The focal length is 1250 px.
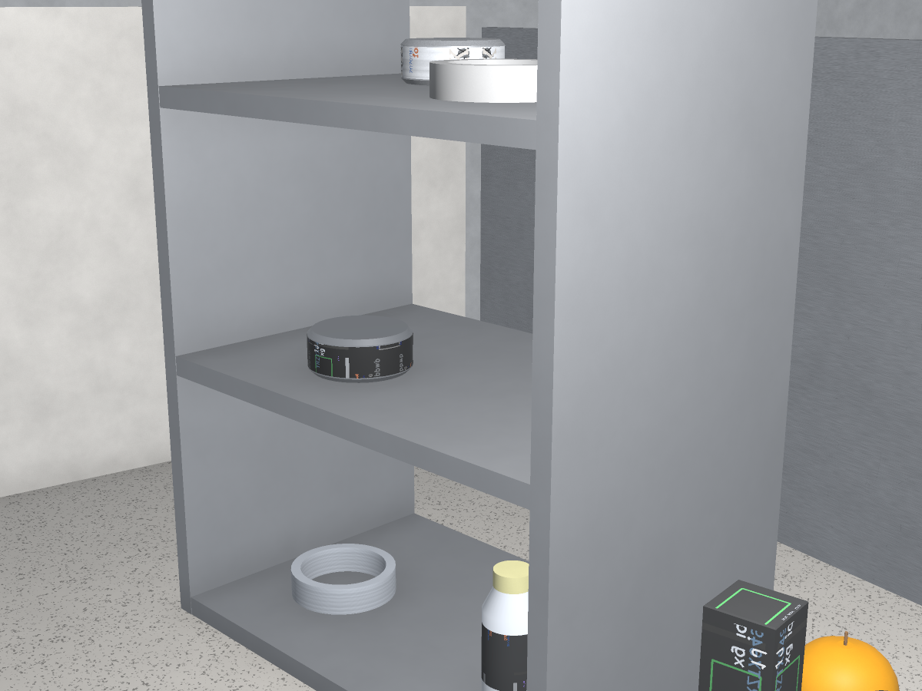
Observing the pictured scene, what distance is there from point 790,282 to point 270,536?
53.2 cm

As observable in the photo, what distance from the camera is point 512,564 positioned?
92.8 centimetres

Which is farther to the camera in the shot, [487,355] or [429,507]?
[429,507]

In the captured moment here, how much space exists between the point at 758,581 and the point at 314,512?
43.3cm

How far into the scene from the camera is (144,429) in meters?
1.446

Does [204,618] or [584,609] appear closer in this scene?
[584,609]

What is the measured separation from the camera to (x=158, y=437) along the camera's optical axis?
4.785 ft

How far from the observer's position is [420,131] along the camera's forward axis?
777 mm

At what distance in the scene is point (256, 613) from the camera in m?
1.073

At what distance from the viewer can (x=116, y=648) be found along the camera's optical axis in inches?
41.25

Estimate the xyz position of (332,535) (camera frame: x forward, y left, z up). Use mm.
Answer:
(1207, 125, -184)

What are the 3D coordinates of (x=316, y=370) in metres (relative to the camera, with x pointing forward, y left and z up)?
(0.979, 0.114, -0.020)

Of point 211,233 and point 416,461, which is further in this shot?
point 211,233

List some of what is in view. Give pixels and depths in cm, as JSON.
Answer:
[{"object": "can", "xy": [359, 348], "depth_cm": 95.8}, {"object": "bottle", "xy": [505, 629], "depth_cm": 90.9}]

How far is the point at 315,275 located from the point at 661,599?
0.449 m

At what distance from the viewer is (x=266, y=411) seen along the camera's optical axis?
112.1cm

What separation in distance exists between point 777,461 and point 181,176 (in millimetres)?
523

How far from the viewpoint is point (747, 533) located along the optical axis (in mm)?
932
